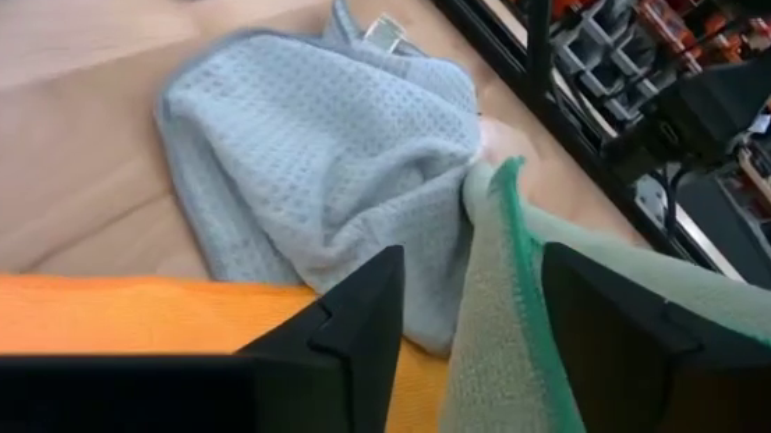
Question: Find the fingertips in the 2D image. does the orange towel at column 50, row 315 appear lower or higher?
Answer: Lower

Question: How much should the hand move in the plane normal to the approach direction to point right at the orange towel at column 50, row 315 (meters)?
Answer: 0.13 meters left, 0.03 meters down

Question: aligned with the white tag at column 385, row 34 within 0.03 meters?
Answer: Nope

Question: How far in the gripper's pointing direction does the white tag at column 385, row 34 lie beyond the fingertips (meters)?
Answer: Approximately 0.28 meters

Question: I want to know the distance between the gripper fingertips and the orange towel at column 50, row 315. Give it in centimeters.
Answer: Approximately 14 centimeters

